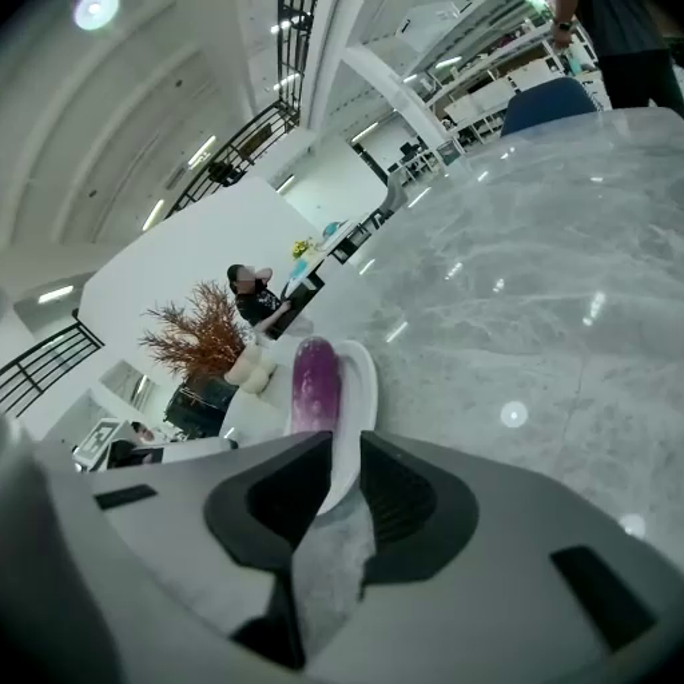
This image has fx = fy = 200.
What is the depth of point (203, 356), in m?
0.33
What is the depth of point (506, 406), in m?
0.09
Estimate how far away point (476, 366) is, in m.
0.12
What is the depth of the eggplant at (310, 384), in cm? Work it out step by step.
True size: about 4.6 cm
Edges: (293, 384), (341, 384)
Size in the image = 341 - 293 = 48 px
Depth = focal length * true size / size in the image = 200 * 4.6 / 48 = 19.2 cm
